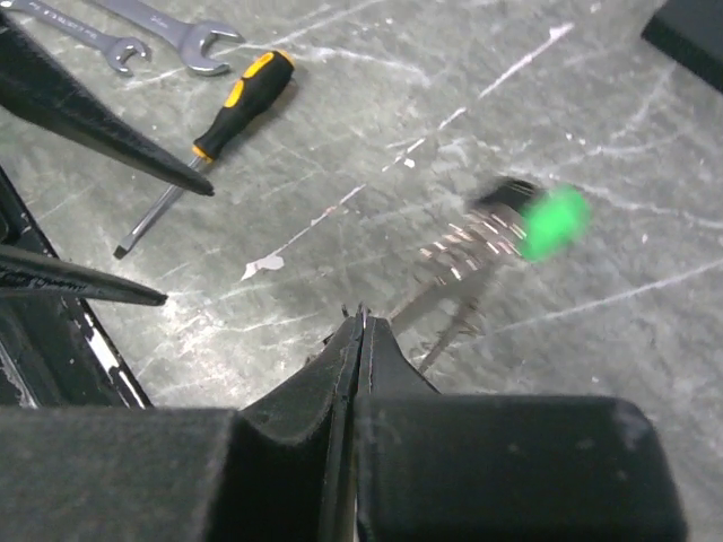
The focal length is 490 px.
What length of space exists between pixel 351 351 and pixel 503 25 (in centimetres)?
37.0

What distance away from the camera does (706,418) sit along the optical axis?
12.15 inches

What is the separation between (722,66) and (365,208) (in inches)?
11.01

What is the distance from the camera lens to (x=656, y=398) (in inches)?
12.39

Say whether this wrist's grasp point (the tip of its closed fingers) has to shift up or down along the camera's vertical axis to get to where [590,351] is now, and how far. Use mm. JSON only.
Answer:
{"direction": "down", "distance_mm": 37}

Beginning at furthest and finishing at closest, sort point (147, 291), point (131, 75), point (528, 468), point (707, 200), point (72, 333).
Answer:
point (131, 75), point (72, 333), point (707, 200), point (147, 291), point (528, 468)

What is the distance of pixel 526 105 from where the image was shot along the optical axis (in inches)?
14.60

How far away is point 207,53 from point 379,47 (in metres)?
0.143

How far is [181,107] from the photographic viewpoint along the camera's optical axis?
40.4 centimetres

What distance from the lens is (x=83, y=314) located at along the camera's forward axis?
0.372 meters

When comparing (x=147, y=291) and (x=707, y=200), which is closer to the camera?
(x=147, y=291)

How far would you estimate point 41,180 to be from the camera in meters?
0.403

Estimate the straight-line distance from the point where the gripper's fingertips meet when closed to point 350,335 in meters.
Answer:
0.024

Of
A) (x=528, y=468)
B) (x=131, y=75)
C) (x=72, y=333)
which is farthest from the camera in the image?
(x=131, y=75)

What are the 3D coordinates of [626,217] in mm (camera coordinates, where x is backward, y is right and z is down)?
(-343, 191, -39)

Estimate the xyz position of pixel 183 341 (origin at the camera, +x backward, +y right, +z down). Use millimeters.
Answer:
(-360, -128, 51)

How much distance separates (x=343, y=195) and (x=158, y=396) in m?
0.196

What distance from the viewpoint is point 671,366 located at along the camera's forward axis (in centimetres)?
31.8

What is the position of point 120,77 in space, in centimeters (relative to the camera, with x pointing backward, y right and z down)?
(-41.6, -20.1, -16.2)

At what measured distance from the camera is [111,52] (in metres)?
0.417

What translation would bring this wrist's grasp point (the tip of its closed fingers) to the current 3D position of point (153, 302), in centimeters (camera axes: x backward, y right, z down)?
(-2.8, -7.6, -0.7)

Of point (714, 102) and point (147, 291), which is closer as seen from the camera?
point (147, 291)

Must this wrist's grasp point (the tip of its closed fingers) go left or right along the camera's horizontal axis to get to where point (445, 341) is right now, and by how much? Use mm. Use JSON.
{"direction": "right", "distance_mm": 57}

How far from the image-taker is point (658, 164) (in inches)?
13.74

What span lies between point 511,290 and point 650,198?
124 mm

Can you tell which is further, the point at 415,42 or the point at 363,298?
the point at 415,42

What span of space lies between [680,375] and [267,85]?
35.9cm
